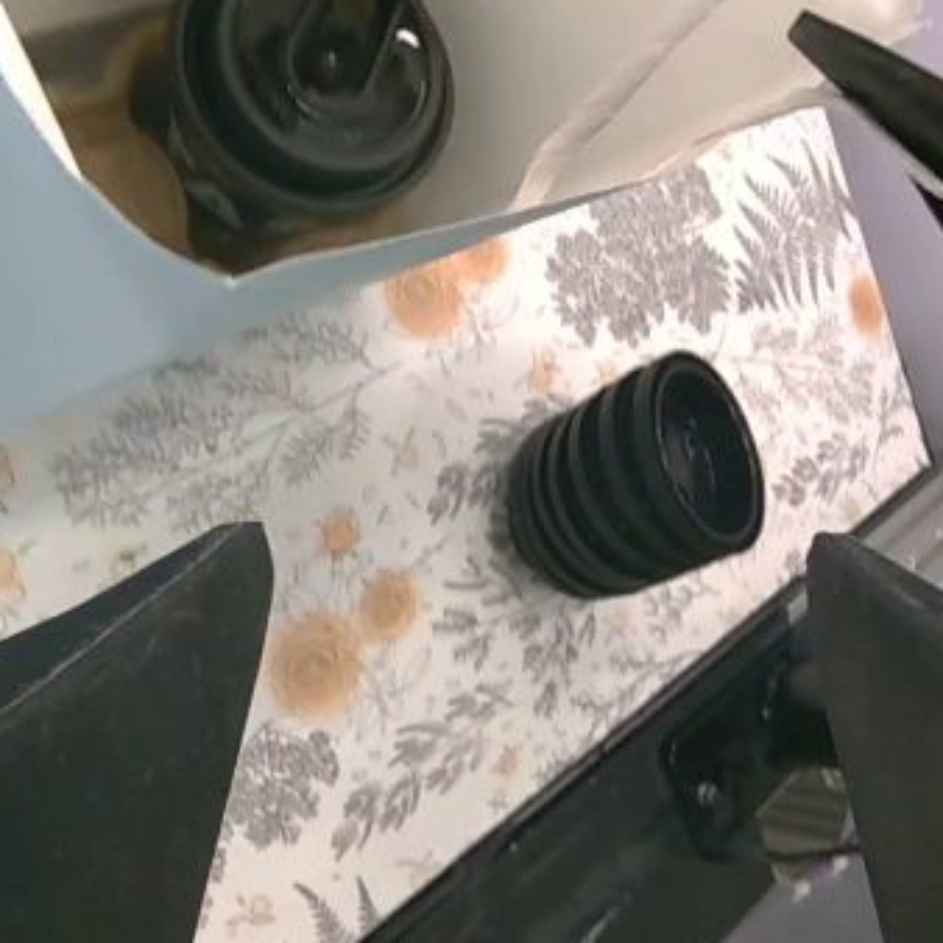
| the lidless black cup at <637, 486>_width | 114mm. |
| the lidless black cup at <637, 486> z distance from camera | 438mm. |
